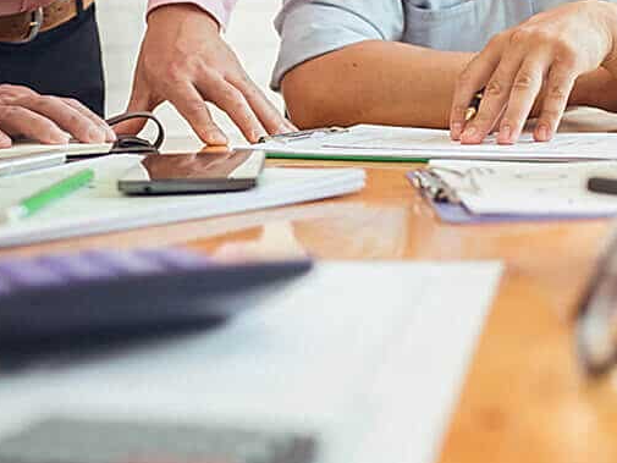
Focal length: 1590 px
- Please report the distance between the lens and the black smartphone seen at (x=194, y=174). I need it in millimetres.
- 955 mm
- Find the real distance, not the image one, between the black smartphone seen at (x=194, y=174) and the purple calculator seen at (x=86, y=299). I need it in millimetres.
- 348 mm
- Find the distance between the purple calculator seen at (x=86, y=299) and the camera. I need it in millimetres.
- 612 mm
